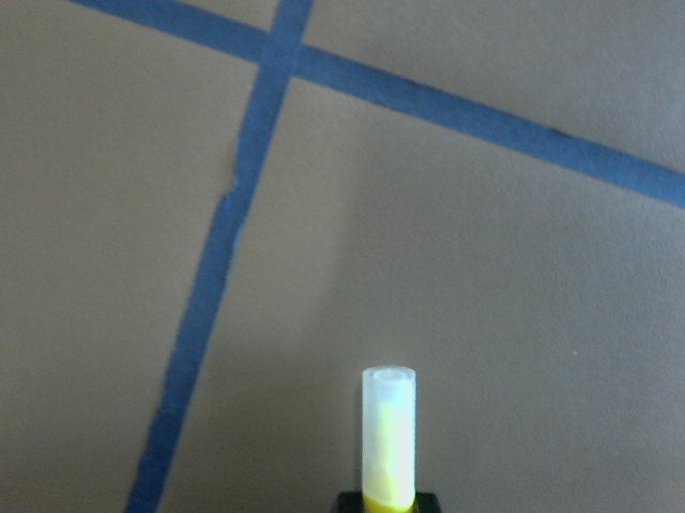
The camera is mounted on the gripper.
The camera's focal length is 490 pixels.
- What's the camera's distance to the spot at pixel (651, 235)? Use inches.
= 6.2
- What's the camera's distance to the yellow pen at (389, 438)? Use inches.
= 5.5
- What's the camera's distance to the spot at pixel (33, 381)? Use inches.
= 6.2
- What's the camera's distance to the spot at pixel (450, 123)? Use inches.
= 6.1
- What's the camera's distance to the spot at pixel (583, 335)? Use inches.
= 6.2
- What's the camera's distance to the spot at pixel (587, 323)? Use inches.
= 6.2
